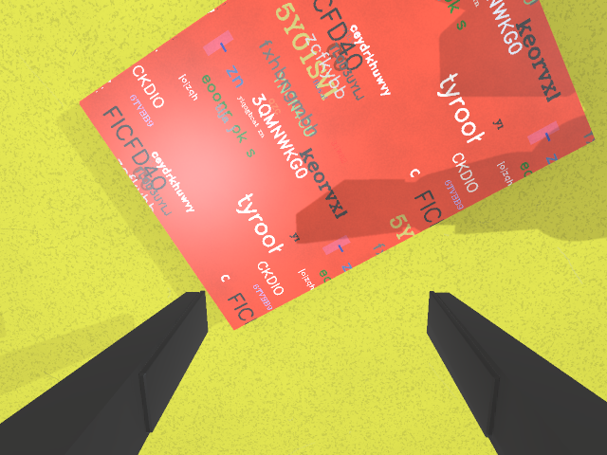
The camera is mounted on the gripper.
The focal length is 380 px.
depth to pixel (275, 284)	0.19 m
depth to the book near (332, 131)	0.17 m
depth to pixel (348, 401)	0.22 m
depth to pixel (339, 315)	0.21 m
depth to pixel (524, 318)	0.21 m
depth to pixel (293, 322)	0.21 m
